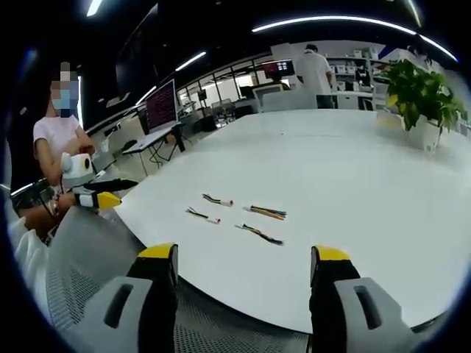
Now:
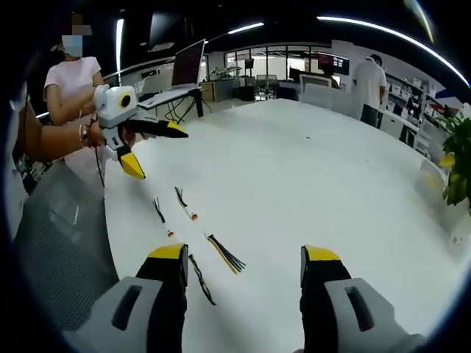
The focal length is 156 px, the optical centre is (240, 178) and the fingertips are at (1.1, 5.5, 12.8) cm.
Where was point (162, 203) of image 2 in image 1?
[196, 208]
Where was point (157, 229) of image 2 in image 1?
[204, 223]
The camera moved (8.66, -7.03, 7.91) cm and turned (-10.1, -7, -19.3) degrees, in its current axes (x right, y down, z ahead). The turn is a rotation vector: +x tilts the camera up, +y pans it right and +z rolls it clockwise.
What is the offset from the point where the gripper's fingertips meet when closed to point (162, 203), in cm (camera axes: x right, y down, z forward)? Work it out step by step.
Same point in image 1: (196, 208)
Lens distortion: too large to triangulate
Depth ≈ 27.0 cm
Right of the camera ≈ -15.1 cm
Down from the camera ≈ 4.7 cm
Offset = (right, down, depth) - fingertips = (-15.1, 4.7, 27.0) - (1.1, 5.5, 12.8) = (-16.2, -0.8, 14.2) cm
Would the fingertips close on that exact spot? no
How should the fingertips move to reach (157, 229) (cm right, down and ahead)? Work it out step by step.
Same point in image 1: (204, 223)
Lens distortion: too large to triangulate
Depth ≈ 22.4 cm
Right of the camera ≈ -13.9 cm
Down from the camera ≈ 8.4 cm
Offset = (right, down, depth) - fingertips = (-13.9, 8.4, 22.4) - (1.1, 5.5, 12.8) = (-15.0, 2.9, 9.6) cm
Would the fingertips close on that exact spot? no
